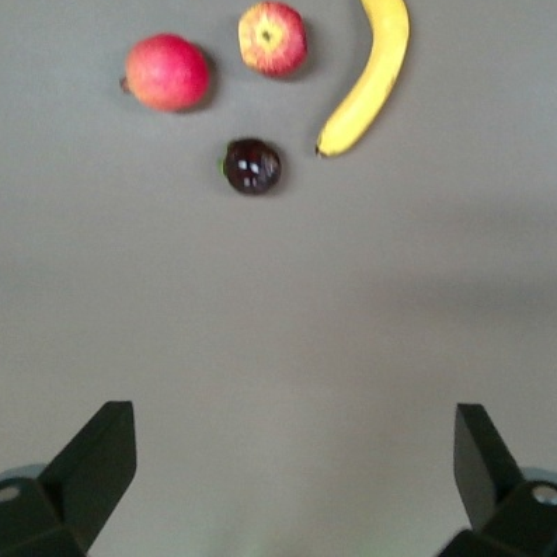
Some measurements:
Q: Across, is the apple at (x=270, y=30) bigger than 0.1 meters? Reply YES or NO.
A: NO
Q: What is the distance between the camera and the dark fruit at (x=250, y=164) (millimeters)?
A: 541 millimeters
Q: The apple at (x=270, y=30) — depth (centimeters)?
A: 51.0 centimeters
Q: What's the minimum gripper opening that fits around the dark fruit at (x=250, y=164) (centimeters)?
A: 5.9 centimeters
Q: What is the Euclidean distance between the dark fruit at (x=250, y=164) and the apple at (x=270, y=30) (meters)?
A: 0.129 meters
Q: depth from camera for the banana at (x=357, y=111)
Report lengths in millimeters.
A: 543 millimeters
